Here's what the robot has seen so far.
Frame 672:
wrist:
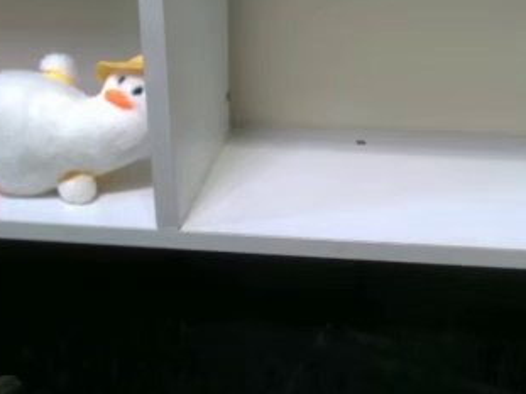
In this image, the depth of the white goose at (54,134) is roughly 32.1 cm.
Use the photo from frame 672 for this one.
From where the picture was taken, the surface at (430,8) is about 41.1 cm away.
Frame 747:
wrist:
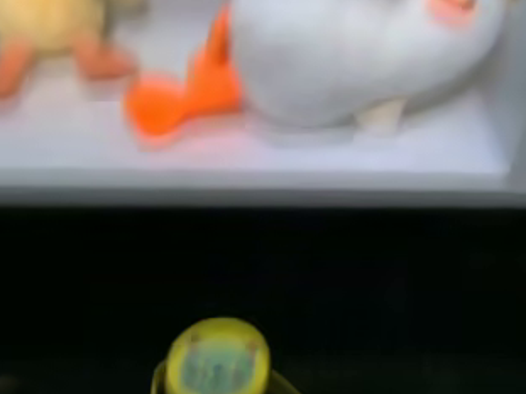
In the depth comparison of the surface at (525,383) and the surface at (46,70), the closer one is the surface at (525,383).
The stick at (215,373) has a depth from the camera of 25.7 cm.
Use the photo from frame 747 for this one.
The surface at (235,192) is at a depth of 25.0 cm.
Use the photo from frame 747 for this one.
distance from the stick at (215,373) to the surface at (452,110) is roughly 17.0 cm
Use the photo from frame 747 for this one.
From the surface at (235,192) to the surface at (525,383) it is 16.9 cm.
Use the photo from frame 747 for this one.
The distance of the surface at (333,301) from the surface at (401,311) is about 3.7 cm.
